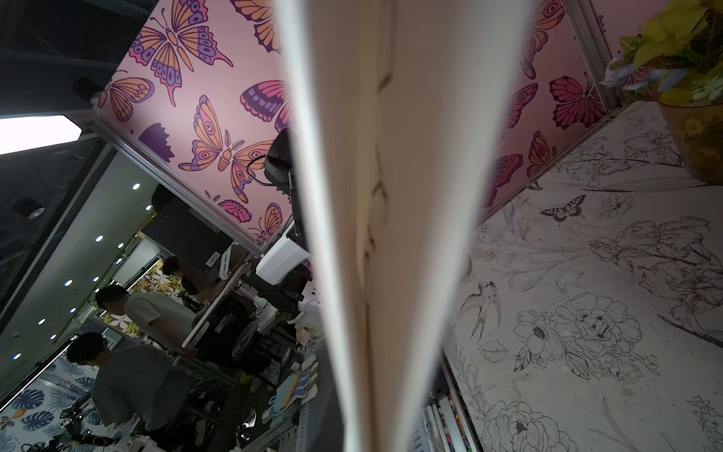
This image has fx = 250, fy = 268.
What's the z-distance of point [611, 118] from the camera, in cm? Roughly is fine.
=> 67
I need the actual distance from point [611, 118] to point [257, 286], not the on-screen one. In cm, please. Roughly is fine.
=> 96
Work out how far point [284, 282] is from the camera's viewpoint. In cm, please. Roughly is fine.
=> 53
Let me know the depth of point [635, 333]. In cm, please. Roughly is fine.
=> 38
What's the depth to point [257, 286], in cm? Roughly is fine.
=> 52
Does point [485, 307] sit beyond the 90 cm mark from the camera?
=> No.
